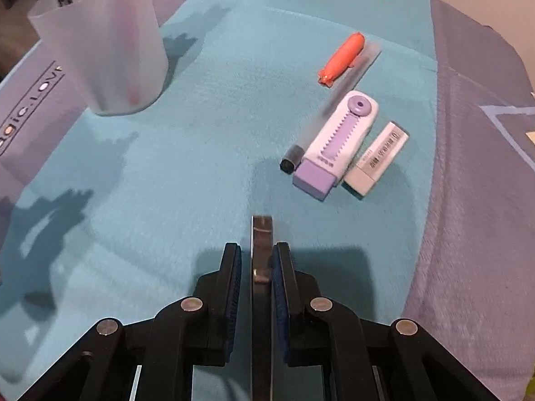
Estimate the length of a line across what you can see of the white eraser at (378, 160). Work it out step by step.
Physical size ≈ 1.6 cm
Endpoints: (365, 150), (387, 168)
Size in the image = √((387 − 365)² + (168 − 150)²) = 28 px
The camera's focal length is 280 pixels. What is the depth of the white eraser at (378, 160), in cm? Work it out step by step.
Depth = focal length × physical size ÷ size in the image = 280 × 1.6 ÷ 28 = 16.0 cm
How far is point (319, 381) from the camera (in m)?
0.108
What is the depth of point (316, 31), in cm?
21.5
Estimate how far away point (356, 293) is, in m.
0.128
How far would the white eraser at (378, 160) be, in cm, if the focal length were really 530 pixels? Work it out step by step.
Depth = focal length × physical size ÷ size in the image = 530 × 1.6 ÷ 28 = 30.3 cm
